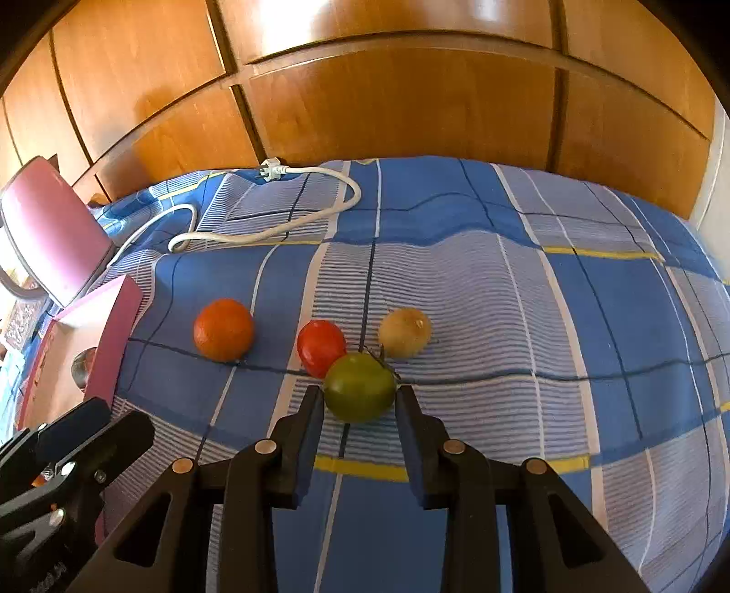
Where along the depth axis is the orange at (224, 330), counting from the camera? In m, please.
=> It's 0.144 m away.
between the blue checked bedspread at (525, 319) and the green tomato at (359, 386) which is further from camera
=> The blue checked bedspread lies farther out.
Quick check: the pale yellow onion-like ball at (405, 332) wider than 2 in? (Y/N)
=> N
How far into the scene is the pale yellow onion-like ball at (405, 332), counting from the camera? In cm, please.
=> The camera is 13.5 cm from the pale yellow onion-like ball at (405, 332).
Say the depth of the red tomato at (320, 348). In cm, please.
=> Approximately 13.6 cm.
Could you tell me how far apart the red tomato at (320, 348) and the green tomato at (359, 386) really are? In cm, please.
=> My estimate is 3.3 cm.
